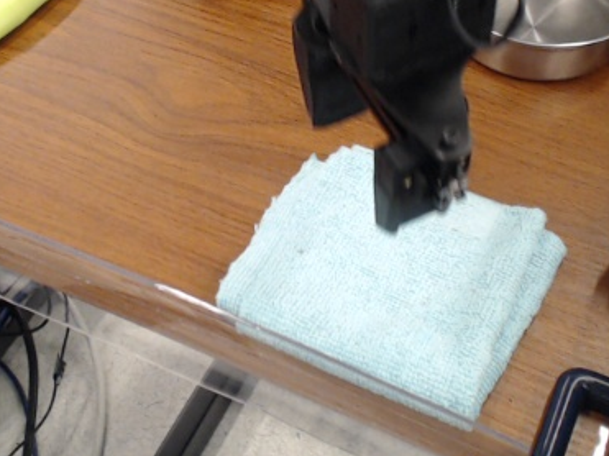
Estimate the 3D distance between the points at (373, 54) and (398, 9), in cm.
1.8
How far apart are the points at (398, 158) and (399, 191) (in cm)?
1.2
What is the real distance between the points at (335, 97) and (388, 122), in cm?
5.2
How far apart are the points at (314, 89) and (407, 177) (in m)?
0.070
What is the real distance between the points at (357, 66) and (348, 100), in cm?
6.7
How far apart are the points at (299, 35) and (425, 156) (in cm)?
7.4
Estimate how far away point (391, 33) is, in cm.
30.1
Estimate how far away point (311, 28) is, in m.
0.352
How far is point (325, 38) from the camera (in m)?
0.353
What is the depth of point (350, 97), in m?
0.383
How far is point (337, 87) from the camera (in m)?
0.375
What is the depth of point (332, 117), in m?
0.387
